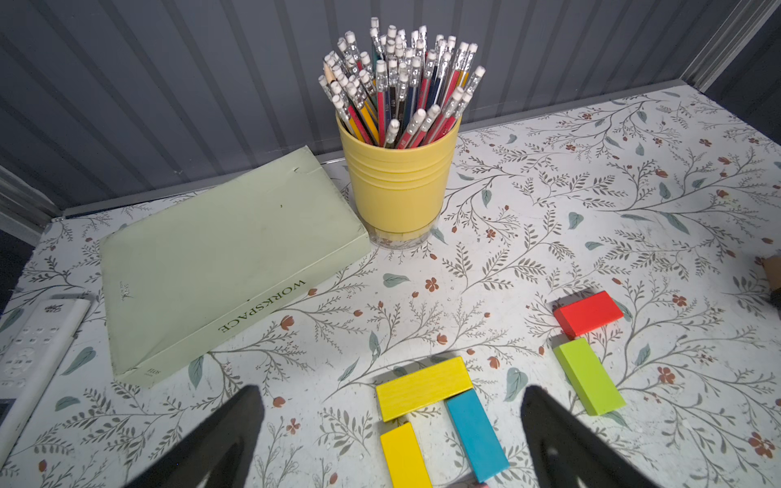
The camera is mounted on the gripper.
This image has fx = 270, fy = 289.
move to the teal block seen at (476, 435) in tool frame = 8 centimetres right, 16 centimetres down, 8 centimetres forward
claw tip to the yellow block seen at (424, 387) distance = 19 centimetres
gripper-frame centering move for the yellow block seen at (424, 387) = 3 centimetres right, 15 centimetres down
